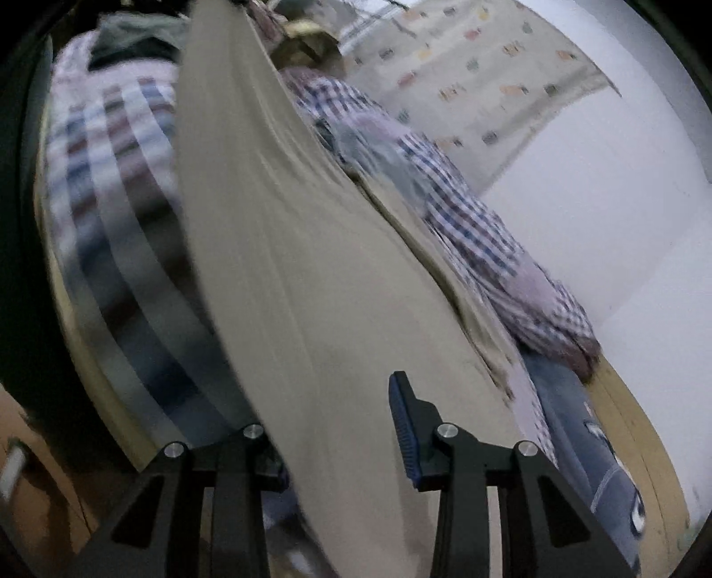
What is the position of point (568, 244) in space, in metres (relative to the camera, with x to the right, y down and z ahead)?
(1.139, -0.322, 1.091)

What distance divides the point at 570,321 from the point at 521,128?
3.561 feet

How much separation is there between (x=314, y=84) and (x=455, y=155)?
823mm

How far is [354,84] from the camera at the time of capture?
1225mm

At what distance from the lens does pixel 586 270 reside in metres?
1.051

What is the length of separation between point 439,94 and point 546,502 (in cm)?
167.6

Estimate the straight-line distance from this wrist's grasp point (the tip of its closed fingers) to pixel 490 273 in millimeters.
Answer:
951

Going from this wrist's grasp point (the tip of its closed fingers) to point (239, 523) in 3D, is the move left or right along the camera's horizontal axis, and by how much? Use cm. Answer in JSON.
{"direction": "left", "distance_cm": 2.5}

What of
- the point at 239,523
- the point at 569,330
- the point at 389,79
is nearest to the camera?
the point at 239,523

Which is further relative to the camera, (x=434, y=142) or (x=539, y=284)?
(x=434, y=142)

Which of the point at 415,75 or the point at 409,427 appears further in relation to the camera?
the point at 415,75

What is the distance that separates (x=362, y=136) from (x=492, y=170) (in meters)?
1.013

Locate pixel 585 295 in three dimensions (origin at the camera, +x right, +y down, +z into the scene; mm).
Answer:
(1247, -58, 1069)

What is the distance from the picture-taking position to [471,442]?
0.069 metres

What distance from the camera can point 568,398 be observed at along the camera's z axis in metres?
0.727

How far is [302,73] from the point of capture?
82.1 centimetres

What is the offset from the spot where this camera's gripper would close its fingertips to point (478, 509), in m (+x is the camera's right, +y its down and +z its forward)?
(0.028, 0.010, -0.084)

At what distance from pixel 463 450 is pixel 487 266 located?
38.79 inches

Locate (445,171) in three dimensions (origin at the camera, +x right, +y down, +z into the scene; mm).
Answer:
(348, -501, 897)

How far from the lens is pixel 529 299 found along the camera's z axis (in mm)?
867

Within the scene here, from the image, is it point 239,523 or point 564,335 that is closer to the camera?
point 239,523

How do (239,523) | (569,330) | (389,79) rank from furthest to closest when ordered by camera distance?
1. (389,79)
2. (569,330)
3. (239,523)

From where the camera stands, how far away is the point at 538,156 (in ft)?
3.605

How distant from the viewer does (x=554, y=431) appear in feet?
1.982

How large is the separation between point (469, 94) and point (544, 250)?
95.2cm

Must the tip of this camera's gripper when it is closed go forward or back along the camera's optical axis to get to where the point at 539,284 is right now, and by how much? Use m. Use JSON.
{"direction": "forward", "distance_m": 0.751}

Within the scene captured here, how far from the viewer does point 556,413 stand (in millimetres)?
674
